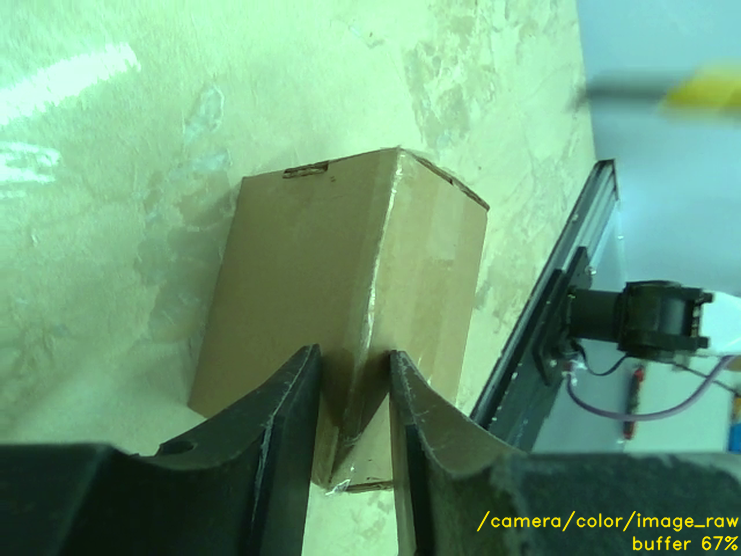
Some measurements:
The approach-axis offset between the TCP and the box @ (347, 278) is 2 cm.
